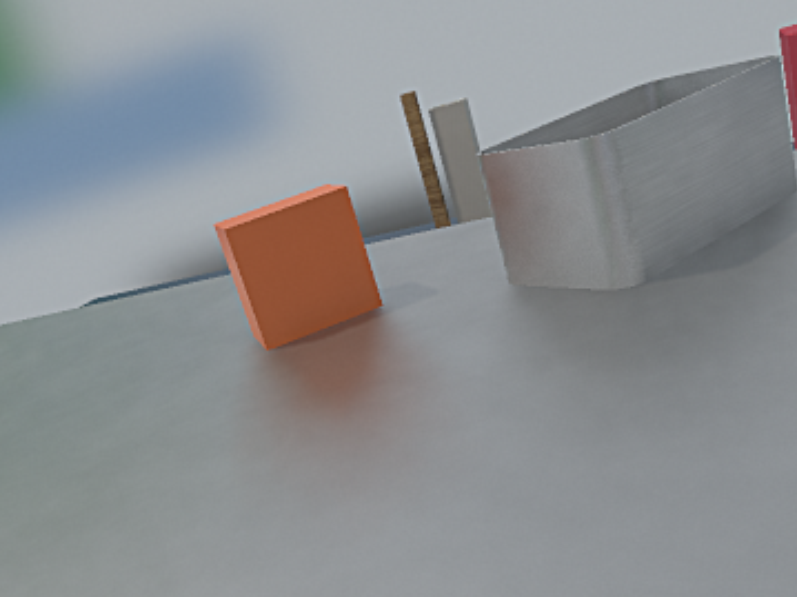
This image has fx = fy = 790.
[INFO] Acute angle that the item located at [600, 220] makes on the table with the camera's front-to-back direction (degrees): 56
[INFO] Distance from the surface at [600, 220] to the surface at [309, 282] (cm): 19.9
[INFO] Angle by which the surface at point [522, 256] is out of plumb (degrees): 0
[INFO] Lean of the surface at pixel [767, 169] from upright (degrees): 0
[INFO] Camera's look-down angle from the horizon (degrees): 15
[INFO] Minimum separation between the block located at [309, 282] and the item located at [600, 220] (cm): 9.1
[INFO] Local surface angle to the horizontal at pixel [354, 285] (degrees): 90
